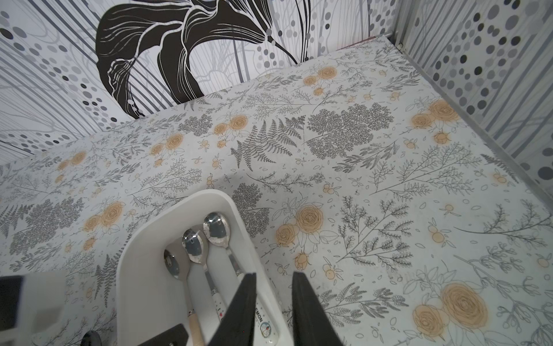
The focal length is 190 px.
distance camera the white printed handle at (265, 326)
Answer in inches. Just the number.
8.9
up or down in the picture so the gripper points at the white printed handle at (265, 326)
down
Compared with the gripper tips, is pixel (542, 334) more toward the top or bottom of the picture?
bottom
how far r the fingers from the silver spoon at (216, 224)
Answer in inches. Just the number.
8.3
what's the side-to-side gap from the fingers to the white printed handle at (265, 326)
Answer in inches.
0.4 left
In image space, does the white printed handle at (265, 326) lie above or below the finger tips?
below
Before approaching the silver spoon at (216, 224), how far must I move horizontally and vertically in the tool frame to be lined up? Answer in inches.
3.4 left; 4.0 down
